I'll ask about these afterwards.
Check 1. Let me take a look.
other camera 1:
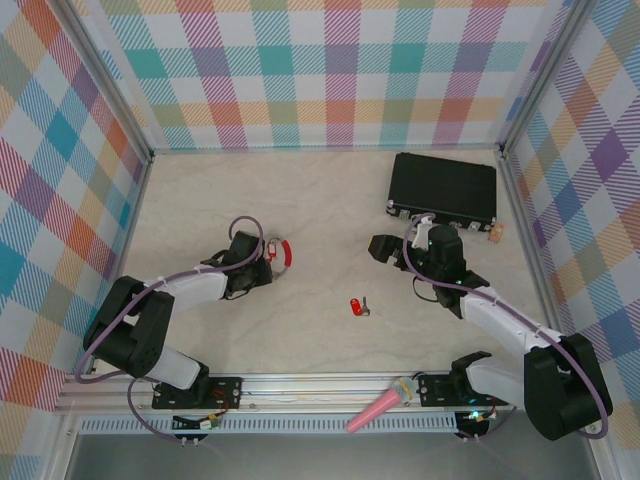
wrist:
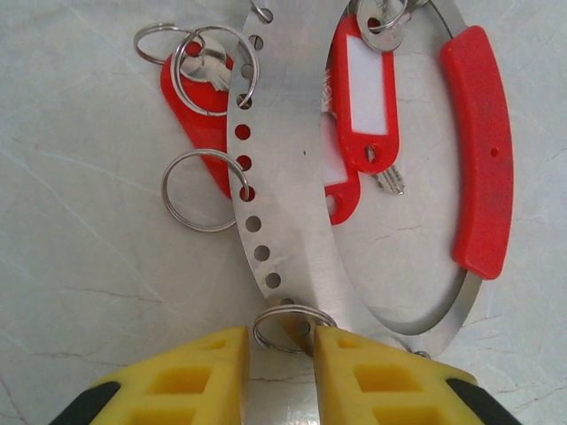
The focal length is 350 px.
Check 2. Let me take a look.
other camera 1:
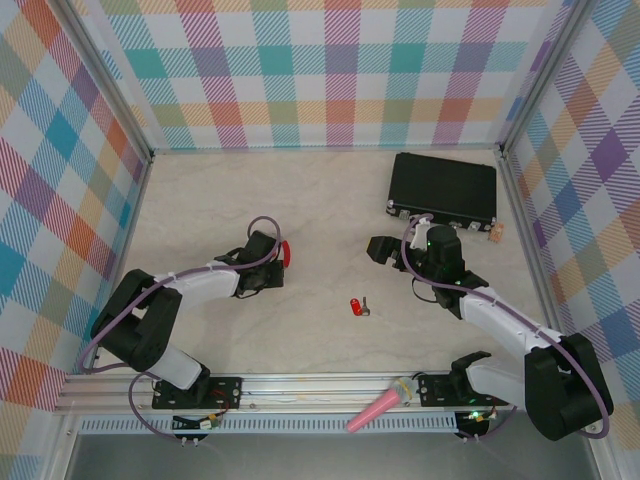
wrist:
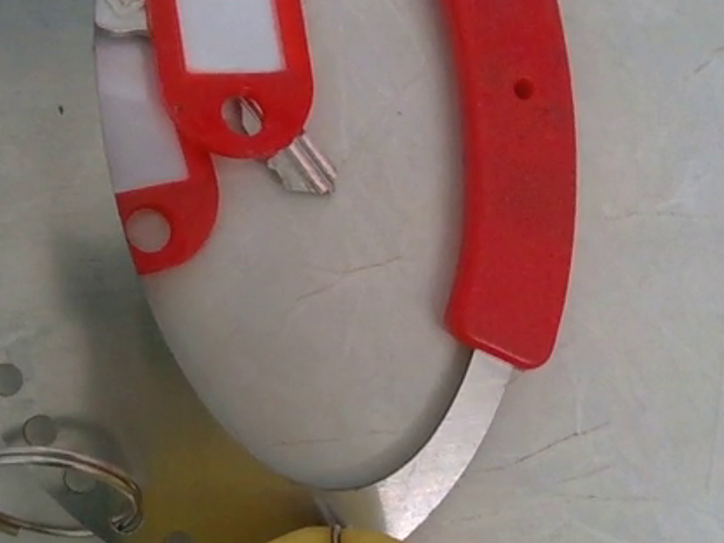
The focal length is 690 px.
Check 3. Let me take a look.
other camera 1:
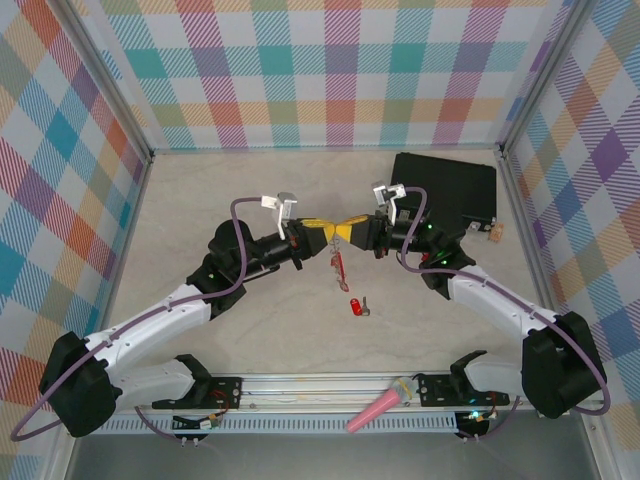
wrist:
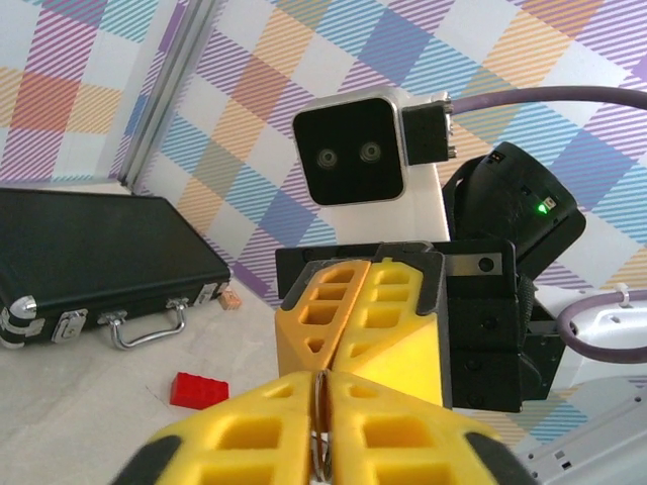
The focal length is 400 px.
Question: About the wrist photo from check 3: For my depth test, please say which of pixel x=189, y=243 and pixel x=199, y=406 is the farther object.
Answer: pixel x=189, y=243

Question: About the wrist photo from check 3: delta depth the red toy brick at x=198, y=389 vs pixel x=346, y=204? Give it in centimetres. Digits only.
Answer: 27.8

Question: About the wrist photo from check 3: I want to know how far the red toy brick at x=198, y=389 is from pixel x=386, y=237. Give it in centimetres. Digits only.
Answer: 36.2

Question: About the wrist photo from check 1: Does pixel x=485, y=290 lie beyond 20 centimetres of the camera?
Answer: no

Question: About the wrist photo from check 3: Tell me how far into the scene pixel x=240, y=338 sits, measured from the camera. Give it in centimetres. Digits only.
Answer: 59.4

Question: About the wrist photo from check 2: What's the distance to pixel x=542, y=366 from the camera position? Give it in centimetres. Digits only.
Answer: 10.7

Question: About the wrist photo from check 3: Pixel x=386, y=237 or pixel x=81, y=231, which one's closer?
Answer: pixel x=386, y=237

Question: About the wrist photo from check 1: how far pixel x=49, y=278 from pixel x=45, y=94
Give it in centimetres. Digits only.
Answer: 4.7

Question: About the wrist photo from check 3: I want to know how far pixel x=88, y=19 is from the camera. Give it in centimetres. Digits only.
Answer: 57.3

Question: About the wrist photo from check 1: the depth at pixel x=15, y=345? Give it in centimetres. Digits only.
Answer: 8.5

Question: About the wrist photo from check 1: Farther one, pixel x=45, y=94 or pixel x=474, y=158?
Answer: pixel x=474, y=158

